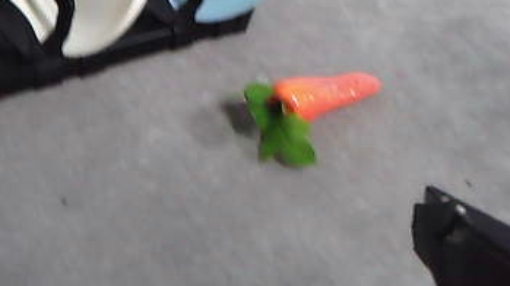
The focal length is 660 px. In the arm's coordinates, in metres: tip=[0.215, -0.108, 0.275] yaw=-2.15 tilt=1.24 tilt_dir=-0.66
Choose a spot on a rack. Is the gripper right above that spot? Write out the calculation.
Rack: pixel (10, 56)
Going straight down, the gripper lands: below the picture
Gap right in the picture ≈ -0.091 m
Gap up in the picture ≈ 0.333 m
Picture right, in the arm's axes = (cos(yaw), sin(yaw)) = (cos(-2.15), sin(-2.15)) = (-0.547, -0.837)
Picture up, in the arm's axes = (-sin(yaw), cos(yaw)) = (0.837, -0.547)
Move = gap right × picture right + gap up × picture up = -0.091 × (-0.547, -0.837) + 0.333 × (0.837, -0.547) = (0.328, -0.106) m
Goal = tip + move = (0.215, -0.108) + (0.328, -0.106) = (0.543, -0.214) m
Distance to move = √(0.328² + (-0.106)²) = 0.345 m
Lined up (within 0.02 m)? 0.345 ≥ 0.02, so no
